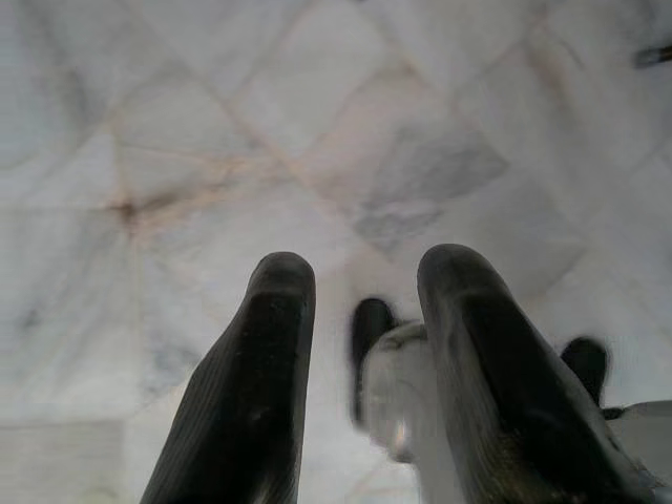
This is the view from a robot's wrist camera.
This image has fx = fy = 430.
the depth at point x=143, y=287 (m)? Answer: 0.625 m
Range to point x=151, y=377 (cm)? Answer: 62.1 cm
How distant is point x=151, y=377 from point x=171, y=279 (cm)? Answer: 14.6 cm
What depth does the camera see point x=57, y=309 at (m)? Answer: 0.619 m
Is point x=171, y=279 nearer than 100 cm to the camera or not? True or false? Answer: True
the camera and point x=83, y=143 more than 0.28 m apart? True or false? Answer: True
